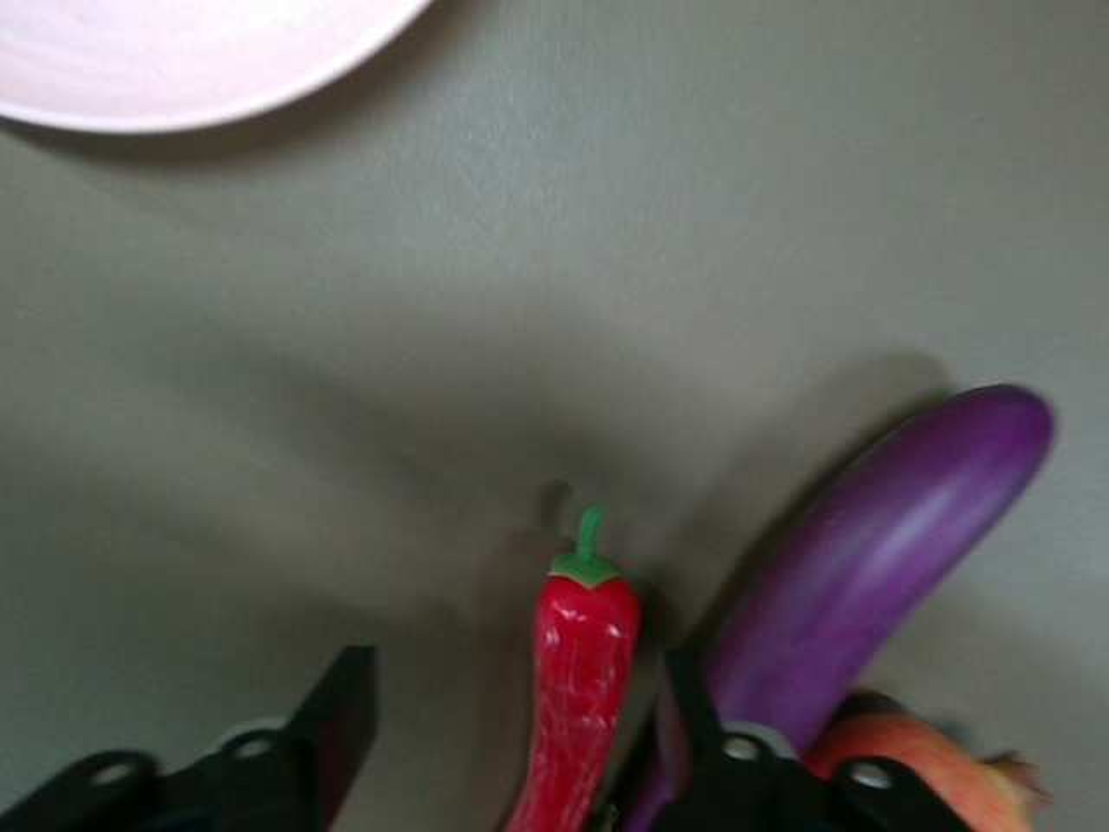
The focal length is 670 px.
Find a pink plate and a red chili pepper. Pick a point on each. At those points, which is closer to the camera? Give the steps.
Pink plate: at (87, 65), depth ≈ 15.7 cm
Red chili pepper: at (586, 611), depth ≈ 19.6 cm
Depths: 15.7 < 19.6
Closer: pink plate
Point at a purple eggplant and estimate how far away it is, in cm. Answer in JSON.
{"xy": [914, 503], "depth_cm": 18.8}
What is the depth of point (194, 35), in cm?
15.9
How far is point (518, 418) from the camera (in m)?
0.201
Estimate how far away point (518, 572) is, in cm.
21.4
